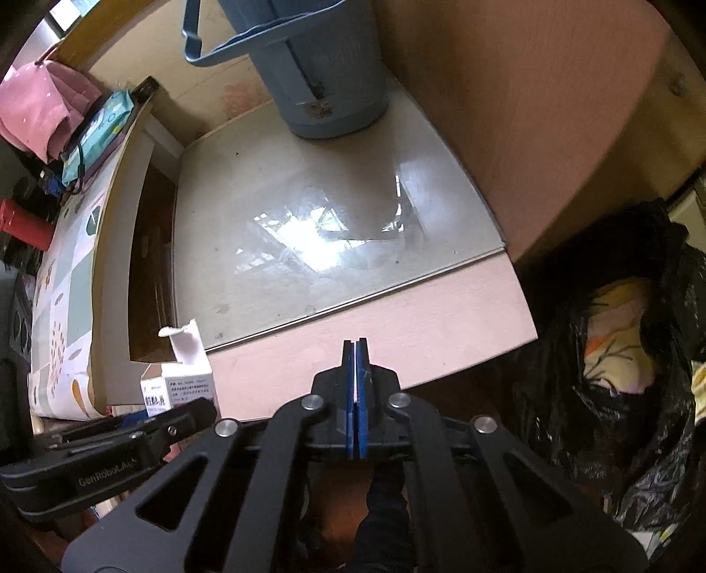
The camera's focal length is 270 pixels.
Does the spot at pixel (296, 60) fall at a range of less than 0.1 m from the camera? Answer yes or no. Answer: no
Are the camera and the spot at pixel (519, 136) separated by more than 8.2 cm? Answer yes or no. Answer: yes
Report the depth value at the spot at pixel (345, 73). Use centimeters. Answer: Depth: 22.2 cm.
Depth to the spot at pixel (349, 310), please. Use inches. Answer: 10.2 in.
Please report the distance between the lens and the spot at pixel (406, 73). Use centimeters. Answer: 29.1 cm from the camera.
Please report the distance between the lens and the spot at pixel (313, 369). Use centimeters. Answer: 25.2 cm, roughly.
